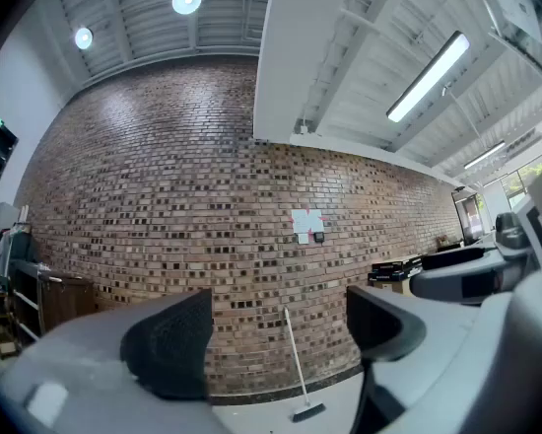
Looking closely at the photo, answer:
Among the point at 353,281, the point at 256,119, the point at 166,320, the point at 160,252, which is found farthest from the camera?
the point at 256,119

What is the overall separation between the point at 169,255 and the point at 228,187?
2.481 ft

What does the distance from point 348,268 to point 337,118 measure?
184.3 centimetres

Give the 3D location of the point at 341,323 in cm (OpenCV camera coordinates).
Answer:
(60.5, 93.5, 106.6)

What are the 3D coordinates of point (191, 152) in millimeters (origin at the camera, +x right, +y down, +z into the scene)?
(-816, -656, 1362)

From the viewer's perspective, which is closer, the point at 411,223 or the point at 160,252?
the point at 160,252

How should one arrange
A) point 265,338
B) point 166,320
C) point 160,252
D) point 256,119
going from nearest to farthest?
point 166,320 → point 265,338 → point 160,252 → point 256,119

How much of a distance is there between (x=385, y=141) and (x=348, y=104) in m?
1.119

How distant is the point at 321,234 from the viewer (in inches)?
50.51

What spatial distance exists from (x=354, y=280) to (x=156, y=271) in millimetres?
1700

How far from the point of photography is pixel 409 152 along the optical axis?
206.6cm

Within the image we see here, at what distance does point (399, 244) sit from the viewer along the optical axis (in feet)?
4.596

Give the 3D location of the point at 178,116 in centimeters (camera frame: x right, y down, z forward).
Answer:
(-116.3, -124.0, 149.7)

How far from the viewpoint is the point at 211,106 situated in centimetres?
162.1

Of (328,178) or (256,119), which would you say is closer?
(256,119)

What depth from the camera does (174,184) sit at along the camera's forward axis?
1.235 m

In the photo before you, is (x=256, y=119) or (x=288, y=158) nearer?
(x=256, y=119)

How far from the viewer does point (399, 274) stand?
3.002 ft

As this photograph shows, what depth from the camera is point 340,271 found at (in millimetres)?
1212

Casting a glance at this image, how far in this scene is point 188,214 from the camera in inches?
46.33

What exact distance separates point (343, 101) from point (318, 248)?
173.3 centimetres

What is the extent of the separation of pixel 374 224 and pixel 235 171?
5.146 ft

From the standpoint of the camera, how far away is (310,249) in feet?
4.064
